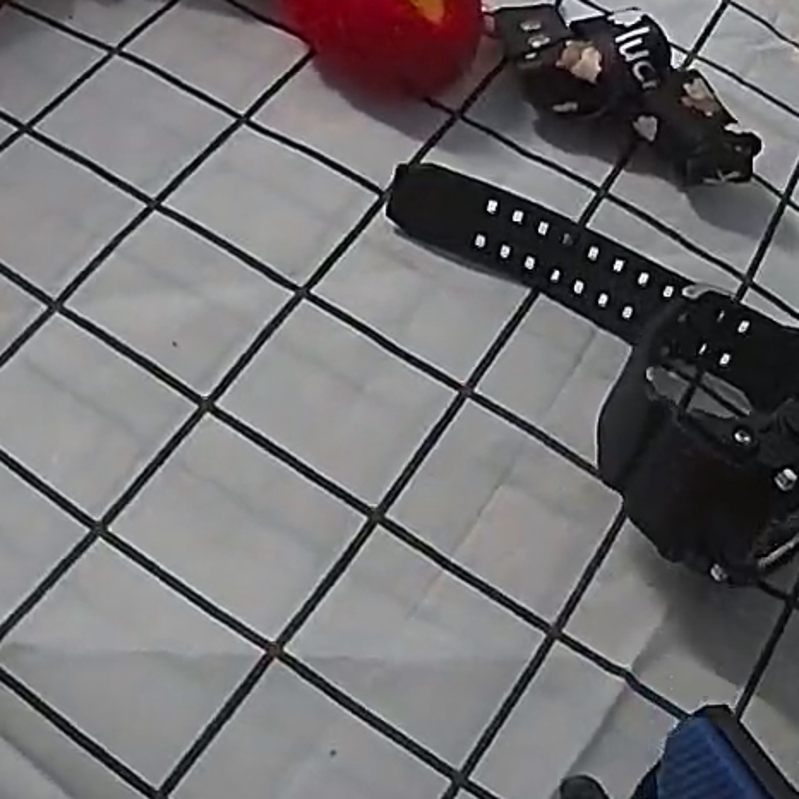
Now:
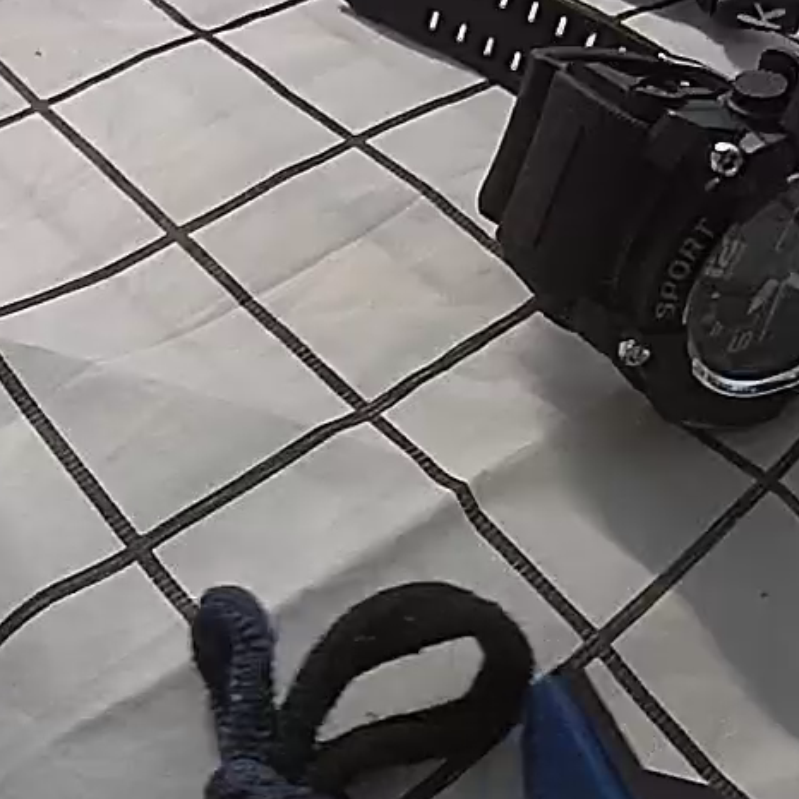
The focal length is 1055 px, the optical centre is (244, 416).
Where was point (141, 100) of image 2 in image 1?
[289, 384]
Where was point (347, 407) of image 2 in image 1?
[542, 634]
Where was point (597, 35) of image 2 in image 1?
[624, 261]
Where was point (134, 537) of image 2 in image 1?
[453, 772]
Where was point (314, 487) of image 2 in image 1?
[546, 701]
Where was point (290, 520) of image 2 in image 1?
[541, 729]
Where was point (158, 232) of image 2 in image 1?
[361, 518]
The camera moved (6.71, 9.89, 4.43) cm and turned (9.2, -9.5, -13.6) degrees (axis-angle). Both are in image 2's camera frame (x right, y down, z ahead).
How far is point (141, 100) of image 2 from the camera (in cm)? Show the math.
Same point in image 1: (289, 384)
Lens distortion: too large to triangulate
Estimated depth ≈ 19.4 cm
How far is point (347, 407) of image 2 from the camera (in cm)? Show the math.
Same point in image 1: (542, 634)
Lens distortion: too large to triangulate
Estimated depth ≈ 15.1 cm
